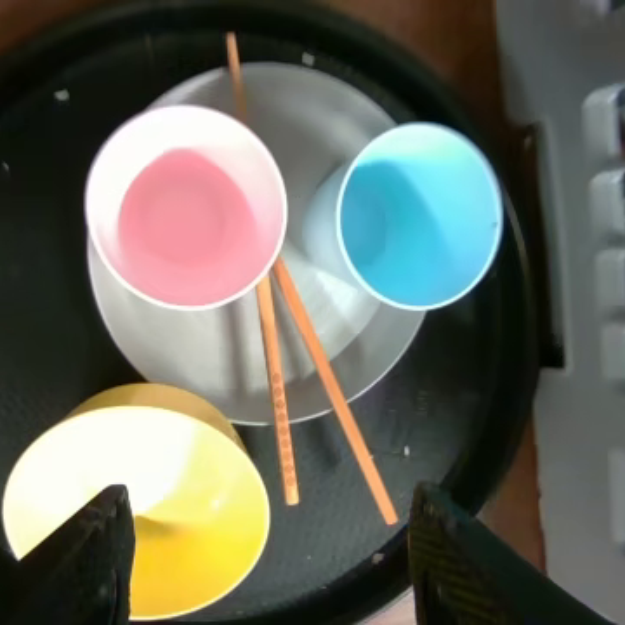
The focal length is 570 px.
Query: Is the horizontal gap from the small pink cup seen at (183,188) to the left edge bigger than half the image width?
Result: no
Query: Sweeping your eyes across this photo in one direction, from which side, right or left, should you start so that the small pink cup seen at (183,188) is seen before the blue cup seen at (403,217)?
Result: left
